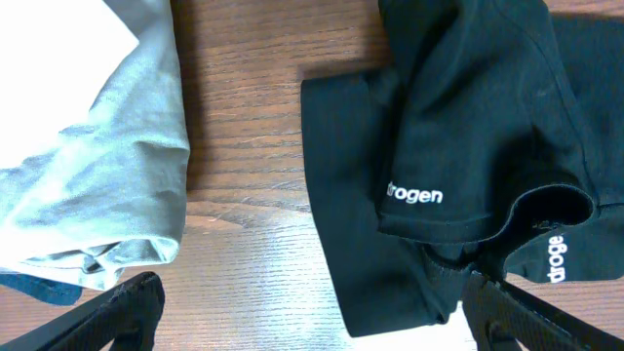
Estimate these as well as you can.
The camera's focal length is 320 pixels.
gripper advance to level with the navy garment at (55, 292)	11.1 cm
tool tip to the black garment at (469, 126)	14.6 cm
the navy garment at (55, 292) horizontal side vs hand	Left
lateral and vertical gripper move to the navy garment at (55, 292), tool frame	Left: 20.6 cm, down: 12.1 cm
